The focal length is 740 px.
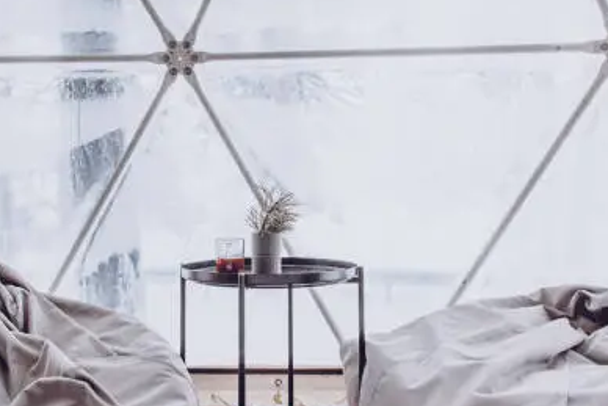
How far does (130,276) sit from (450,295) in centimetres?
154

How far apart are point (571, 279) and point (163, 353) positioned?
2017mm

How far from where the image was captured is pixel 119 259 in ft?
11.7

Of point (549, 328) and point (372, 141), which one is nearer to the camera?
point (549, 328)

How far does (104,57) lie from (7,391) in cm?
172

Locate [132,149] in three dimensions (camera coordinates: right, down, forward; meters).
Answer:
(-0.79, -0.25, 3.40)

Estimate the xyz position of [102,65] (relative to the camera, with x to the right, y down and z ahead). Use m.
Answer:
(-0.93, -0.64, 3.41)

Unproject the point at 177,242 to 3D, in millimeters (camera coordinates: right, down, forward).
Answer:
(-621, 193, 3611)

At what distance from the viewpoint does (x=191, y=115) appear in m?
3.49

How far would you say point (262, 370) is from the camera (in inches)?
136

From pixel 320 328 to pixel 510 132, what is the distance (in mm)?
1283

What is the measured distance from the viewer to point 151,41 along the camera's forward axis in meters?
3.46

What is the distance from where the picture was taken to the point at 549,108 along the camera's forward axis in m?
3.45

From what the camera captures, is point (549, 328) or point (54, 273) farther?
point (54, 273)

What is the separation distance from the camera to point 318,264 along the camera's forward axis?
9.42ft

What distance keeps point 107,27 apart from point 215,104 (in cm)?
62

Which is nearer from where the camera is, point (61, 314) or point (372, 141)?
point (61, 314)

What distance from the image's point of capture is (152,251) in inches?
142

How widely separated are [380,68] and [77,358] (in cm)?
192

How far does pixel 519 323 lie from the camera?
248cm

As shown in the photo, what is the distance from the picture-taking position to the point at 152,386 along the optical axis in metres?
2.29
